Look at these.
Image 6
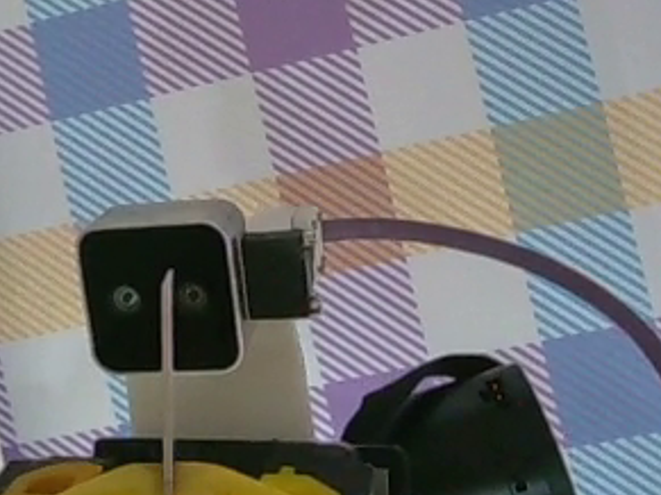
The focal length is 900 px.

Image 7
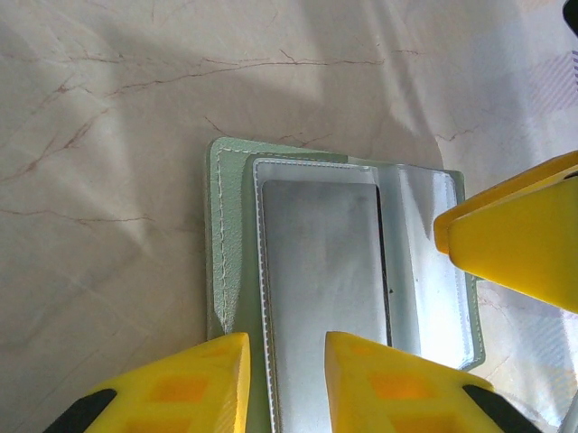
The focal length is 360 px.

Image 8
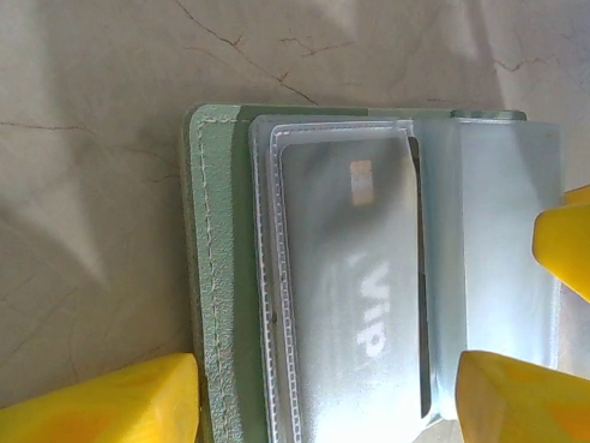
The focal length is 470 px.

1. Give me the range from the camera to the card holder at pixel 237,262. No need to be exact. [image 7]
96 mm
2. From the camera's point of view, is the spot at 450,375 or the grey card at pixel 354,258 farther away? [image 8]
the spot at 450,375
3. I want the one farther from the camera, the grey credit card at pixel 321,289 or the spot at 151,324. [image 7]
the grey credit card at pixel 321,289
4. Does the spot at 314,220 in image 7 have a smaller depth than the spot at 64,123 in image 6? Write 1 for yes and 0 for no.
1
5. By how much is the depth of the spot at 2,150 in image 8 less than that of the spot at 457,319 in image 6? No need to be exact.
694 mm
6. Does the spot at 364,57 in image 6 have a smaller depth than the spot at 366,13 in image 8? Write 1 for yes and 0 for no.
0
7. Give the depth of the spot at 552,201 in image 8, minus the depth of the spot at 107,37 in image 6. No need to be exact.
-565 mm
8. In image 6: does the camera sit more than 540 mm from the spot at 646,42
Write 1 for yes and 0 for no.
1
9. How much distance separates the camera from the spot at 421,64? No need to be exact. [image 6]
754 mm
